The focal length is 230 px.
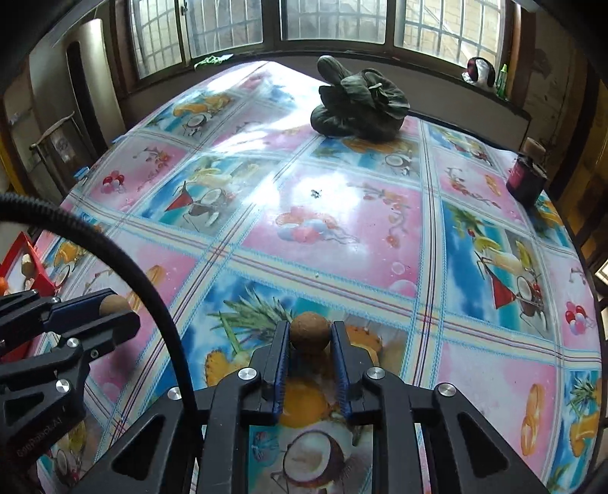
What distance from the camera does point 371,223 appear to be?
0.176m

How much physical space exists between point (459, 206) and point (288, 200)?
0.170m

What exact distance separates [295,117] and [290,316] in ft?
1.073

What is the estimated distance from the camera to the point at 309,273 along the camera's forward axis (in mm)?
151

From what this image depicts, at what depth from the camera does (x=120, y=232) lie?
18.5cm

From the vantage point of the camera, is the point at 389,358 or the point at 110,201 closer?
the point at 389,358

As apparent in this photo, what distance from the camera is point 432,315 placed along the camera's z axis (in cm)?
13.1

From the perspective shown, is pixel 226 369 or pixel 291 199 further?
pixel 291 199

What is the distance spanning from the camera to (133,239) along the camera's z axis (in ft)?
0.580

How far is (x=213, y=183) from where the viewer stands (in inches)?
8.56

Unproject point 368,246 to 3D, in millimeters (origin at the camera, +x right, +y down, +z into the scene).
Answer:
(45, -17, 164)

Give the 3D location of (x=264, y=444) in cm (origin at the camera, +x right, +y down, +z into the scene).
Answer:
(-2.1, 8.8, 9.3)

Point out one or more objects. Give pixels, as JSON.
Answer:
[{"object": "red box", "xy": [21, 247]}]

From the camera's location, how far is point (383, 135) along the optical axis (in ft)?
0.889

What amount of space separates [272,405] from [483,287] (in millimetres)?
165

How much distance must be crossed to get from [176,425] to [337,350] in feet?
0.228

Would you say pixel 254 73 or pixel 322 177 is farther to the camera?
pixel 254 73

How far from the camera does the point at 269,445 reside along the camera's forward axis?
0.093 meters
